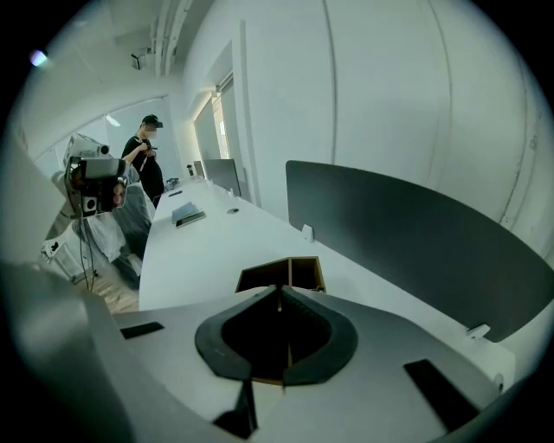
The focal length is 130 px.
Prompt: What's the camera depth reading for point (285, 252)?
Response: 419 millimetres

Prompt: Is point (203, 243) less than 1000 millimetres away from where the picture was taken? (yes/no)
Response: yes

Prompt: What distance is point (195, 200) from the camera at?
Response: 941 millimetres

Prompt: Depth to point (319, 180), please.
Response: 323 millimetres

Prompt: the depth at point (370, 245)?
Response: 281 millimetres

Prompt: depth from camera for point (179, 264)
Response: 401 millimetres

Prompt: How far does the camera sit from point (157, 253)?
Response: 452 millimetres

